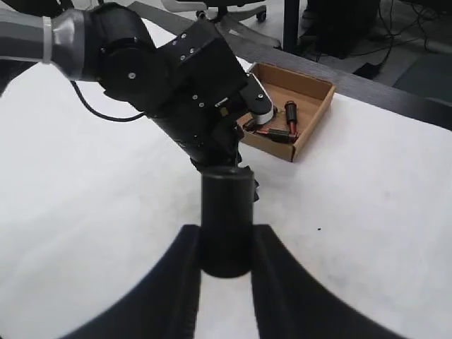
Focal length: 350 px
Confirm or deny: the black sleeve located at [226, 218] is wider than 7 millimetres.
Yes.
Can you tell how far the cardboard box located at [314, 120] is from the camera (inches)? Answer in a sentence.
The estimated depth of the cardboard box located at [314, 120] from the camera is 21.3 inches.
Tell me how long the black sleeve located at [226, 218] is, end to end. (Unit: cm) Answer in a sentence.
The longest side of the black sleeve located at [226, 218] is approximately 3.6 centimetres.
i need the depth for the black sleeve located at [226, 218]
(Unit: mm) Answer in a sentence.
The estimated depth of the black sleeve located at [226, 218] from the camera is 112 millimetres.
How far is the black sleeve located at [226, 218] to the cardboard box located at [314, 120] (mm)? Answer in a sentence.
Measured point to point, the black sleeve located at [226, 218] and the cardboard box located at [314, 120] are 455 millimetres apart.
